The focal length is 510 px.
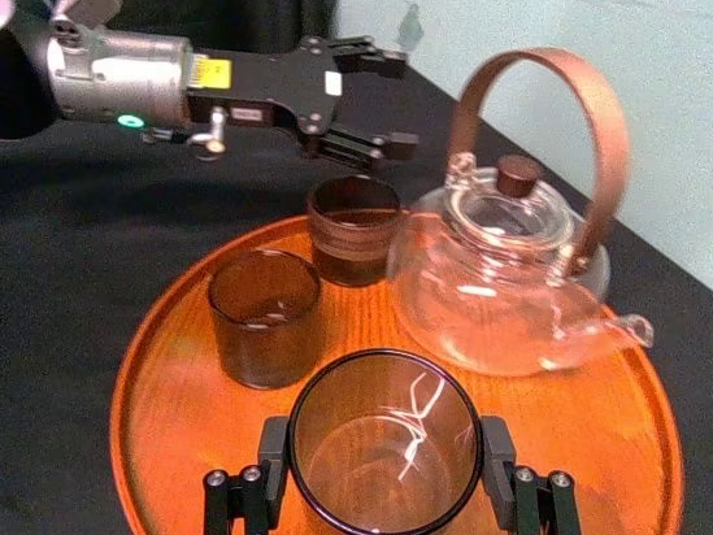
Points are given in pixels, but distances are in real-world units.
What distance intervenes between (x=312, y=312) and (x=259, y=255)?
59 mm

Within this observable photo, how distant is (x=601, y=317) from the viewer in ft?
1.176

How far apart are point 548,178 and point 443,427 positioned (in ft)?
1.346

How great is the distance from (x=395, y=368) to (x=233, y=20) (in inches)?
35.17

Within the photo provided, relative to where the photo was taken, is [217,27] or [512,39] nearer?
[512,39]

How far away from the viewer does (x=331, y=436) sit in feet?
0.656

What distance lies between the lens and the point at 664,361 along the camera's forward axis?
345 mm

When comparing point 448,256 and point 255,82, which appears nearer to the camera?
point 448,256

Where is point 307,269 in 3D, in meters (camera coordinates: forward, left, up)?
(0.321, 0.031, -0.001)

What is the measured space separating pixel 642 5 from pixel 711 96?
0.323 ft

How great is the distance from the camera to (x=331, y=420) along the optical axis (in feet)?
0.648

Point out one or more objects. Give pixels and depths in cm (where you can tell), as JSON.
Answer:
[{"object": "tray", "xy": [155, 430], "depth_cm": 29.0}, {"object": "glass", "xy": [383, 446]}]

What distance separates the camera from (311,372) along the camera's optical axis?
1.076 feet

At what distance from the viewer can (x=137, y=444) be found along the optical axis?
0.283 meters

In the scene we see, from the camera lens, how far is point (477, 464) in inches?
6.59

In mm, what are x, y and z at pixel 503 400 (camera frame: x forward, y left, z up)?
(315, -92, -83)

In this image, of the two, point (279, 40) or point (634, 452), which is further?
point (279, 40)

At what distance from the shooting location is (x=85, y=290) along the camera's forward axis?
0.379 metres
